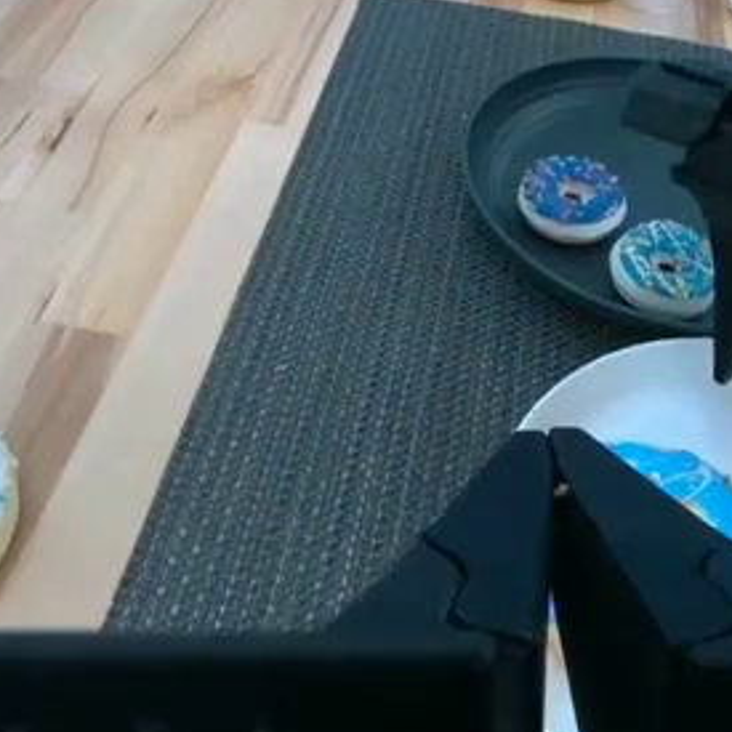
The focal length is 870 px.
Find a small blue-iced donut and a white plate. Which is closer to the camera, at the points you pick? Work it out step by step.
Small blue-iced donut: at (570, 198), depth ~ 39.7 cm
White plate: at (642, 395), depth ~ 33.3 cm
Compare the depths: 33.3 < 39.7
Closer to the camera: white plate
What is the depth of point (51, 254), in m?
0.362
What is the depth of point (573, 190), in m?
0.398
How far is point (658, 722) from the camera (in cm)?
6.4
